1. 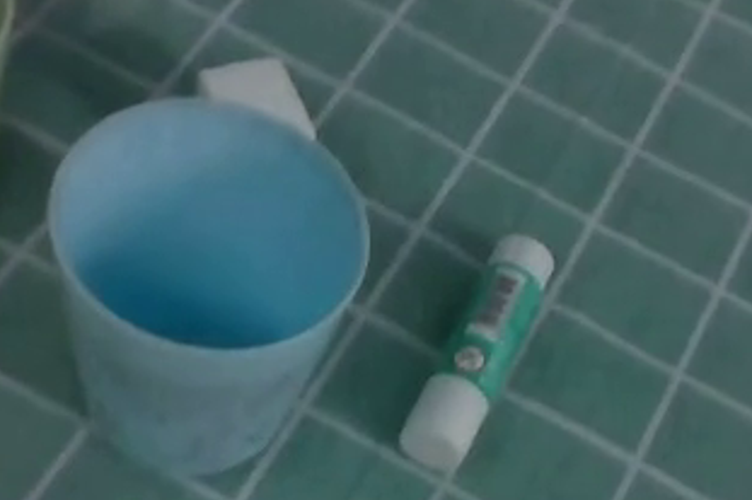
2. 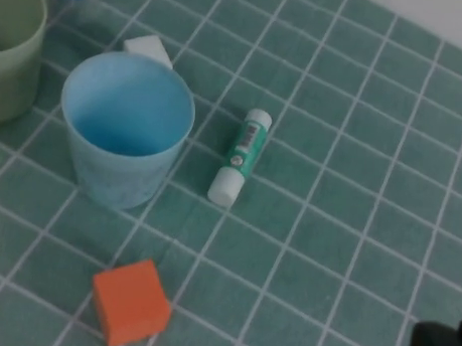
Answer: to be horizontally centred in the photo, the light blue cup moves right.
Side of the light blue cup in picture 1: left.
